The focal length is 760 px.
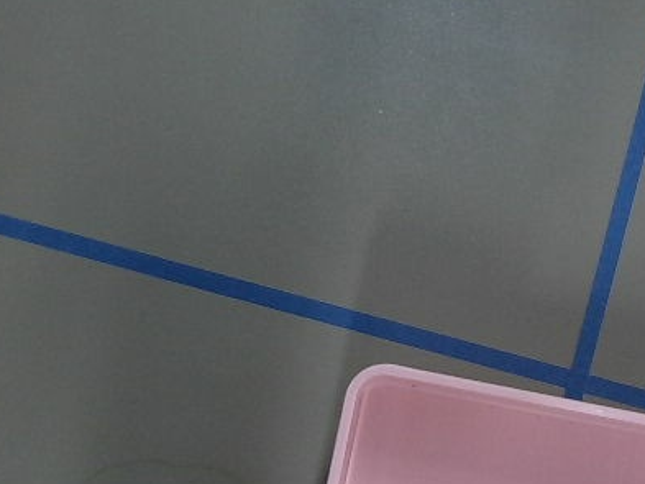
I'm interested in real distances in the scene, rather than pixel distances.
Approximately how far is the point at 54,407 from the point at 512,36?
0.30 metres

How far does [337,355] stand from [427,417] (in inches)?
2.20

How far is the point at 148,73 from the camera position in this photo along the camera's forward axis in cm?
40.6

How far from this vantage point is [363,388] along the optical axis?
29.6 cm

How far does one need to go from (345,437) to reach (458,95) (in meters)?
0.20

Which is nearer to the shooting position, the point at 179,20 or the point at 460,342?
the point at 460,342

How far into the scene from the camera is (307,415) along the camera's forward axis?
1.252ft

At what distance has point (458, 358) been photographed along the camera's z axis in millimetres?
383

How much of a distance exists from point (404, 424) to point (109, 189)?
191mm

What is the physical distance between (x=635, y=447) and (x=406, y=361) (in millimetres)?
128

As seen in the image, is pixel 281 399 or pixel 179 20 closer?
pixel 281 399

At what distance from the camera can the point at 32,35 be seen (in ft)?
1.34

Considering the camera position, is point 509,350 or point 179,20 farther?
point 179,20

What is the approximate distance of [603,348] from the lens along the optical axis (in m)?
0.38

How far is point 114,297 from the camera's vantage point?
0.39 metres

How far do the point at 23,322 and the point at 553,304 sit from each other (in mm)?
268

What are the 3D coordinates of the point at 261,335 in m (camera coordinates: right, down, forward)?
(-0.031, 0.048, 0.388)

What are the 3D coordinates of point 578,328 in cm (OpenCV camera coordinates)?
(13.4, 4.5, 38.4)

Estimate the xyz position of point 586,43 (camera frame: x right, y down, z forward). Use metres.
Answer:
(0.142, -0.107, 0.403)

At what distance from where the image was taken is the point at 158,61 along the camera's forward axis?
0.41 meters

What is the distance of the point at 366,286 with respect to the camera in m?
0.39
